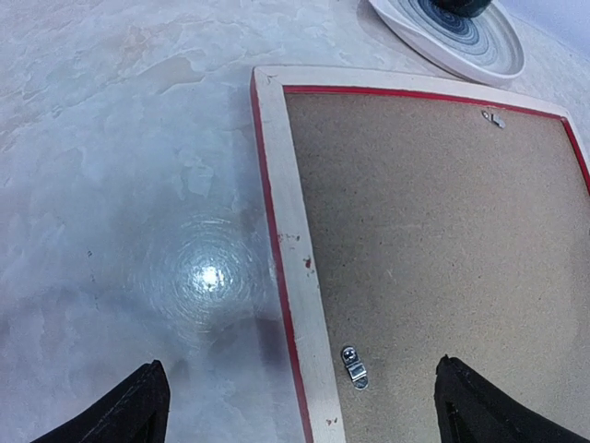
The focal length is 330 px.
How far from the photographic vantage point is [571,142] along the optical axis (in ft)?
0.815

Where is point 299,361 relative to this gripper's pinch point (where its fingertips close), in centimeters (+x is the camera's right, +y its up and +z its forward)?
(0.0, -1.1, 4.2)

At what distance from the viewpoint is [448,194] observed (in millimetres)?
188

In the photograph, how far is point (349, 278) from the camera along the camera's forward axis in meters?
0.160

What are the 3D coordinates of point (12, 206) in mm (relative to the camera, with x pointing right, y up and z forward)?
(-165, 9, 139)

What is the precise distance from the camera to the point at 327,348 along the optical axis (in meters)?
0.140

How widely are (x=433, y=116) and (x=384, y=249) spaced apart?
106mm

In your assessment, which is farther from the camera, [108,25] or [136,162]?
[108,25]

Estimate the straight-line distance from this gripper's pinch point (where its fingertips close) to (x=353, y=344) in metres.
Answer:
0.064

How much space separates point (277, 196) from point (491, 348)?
158 millimetres

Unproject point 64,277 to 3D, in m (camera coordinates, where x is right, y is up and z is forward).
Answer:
(-0.121, -0.029, 0.138)

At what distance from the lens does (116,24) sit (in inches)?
7.35

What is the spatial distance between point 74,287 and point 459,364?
17.2 cm

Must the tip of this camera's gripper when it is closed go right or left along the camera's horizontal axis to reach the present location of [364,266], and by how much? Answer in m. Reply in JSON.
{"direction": "right", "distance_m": 0.034}

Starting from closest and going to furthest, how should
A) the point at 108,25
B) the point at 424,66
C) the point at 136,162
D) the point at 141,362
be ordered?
the point at 141,362 < the point at 136,162 < the point at 108,25 < the point at 424,66

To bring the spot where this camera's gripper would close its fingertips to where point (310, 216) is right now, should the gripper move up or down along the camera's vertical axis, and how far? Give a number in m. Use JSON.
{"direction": "up", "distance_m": 0.054}

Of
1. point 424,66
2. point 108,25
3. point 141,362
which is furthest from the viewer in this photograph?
point 424,66

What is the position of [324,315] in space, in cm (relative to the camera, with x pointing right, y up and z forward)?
(1.4, -4.5, 15.3)

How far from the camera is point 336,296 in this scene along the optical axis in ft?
0.514

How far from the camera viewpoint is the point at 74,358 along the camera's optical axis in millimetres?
128

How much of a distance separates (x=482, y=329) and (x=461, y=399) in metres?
0.115

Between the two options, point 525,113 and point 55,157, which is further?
point 525,113

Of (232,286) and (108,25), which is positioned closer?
(232,286)

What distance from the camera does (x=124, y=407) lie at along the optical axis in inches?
2.66

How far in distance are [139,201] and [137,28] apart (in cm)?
13.8

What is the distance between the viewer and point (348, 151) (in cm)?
18.1

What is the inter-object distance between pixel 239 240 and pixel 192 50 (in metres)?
0.134
